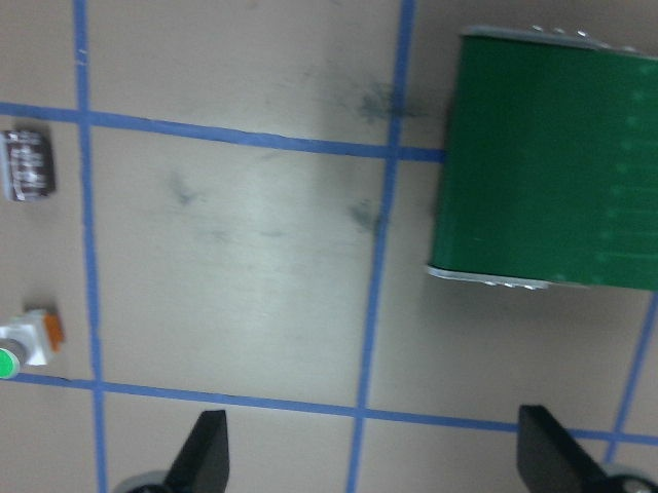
Q1. In which direction and by how much should the end effector translate sideways to align with the capacitor at pixel <28, 165>?
A: 249 mm right
B: 249 mm left
A1. B

Q2. Would the jaws have to travel up or down in the wrist-cam image to be aimed directly at the capacitor at pixel <28, 165>?
A: down
B: up
A2. B

Q3. if the hand moves 100 mm straight ahead, does it still fall short of the capacitor at pixel <28, 165>
A: Yes
B: No
A3. A

